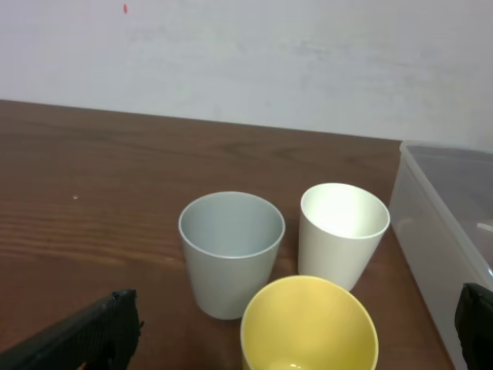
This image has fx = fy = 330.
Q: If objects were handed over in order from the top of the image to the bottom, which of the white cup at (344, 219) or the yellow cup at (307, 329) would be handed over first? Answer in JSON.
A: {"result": "the white cup"}
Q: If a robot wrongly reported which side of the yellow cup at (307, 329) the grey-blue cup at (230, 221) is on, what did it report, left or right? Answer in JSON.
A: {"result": "right"}
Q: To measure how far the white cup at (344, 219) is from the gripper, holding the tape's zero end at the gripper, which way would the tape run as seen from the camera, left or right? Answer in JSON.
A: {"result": "right"}
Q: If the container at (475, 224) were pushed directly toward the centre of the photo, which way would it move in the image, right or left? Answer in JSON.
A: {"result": "left"}
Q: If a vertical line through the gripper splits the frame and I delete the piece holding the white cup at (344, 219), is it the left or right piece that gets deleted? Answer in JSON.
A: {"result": "right"}
